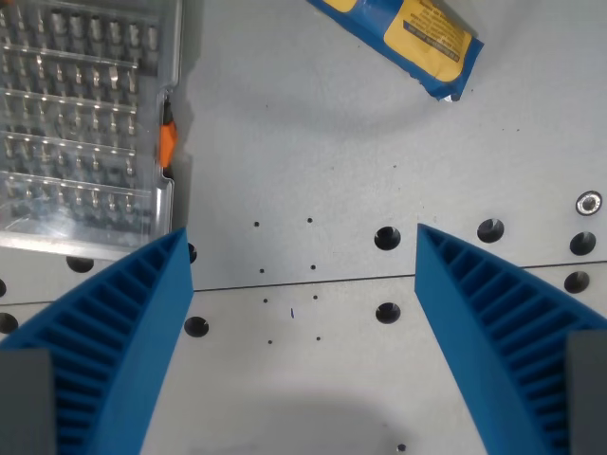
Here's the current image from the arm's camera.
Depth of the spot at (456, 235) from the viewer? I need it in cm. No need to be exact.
Roughly 39 cm from the viewpoint.

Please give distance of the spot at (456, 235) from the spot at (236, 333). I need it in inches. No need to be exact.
Around 7 in.

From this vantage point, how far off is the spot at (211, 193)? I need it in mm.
It's about 378 mm away.

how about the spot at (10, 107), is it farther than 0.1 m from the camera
Yes.

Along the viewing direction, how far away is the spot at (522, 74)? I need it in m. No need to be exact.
Somewhere near 0.35 m.

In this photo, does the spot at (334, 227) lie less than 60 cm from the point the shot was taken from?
Yes.

